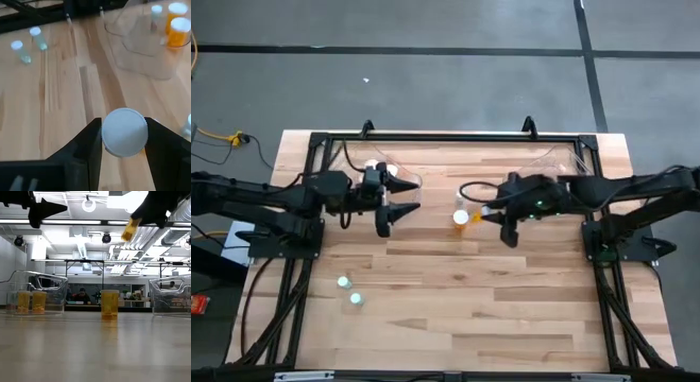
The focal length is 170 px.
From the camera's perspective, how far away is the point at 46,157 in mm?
326

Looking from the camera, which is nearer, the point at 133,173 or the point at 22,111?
the point at 133,173

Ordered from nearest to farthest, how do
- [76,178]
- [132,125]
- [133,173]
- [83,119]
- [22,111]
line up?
[76,178] → [132,125] → [133,173] → [83,119] → [22,111]

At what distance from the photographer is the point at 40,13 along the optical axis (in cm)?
54.7

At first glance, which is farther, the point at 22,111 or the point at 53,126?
the point at 22,111

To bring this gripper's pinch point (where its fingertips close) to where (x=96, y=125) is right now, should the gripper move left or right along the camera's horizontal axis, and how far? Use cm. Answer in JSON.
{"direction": "left", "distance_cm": 1.8}

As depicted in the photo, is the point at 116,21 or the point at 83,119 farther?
the point at 116,21

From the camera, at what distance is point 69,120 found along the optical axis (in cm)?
36.1

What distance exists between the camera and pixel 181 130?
0.301m

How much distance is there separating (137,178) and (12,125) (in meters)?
0.275

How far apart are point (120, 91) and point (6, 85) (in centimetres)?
28.6

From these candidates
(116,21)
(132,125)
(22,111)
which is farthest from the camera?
(116,21)

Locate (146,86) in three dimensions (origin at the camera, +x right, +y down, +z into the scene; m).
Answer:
(0.115, -0.021, 0.374)

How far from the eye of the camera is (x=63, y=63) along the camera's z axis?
454mm

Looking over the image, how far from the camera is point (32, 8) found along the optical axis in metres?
0.537

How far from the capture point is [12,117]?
38.8 centimetres

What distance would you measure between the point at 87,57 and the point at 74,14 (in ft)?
0.628

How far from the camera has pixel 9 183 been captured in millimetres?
37

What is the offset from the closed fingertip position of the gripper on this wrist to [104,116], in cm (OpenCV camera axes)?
(0.0, 2.6, 24.4)

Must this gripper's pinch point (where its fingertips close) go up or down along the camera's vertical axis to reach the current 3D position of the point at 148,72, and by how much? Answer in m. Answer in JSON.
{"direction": "up", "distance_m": 0.071}

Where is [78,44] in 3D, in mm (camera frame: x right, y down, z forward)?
(-47, -142, 486)

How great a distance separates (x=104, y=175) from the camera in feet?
0.955

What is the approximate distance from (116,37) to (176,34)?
165 millimetres

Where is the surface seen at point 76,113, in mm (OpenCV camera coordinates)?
(-39, 38, 367)

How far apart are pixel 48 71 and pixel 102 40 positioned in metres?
0.173

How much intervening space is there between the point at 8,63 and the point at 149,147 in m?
0.496

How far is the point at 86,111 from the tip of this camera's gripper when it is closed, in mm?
261
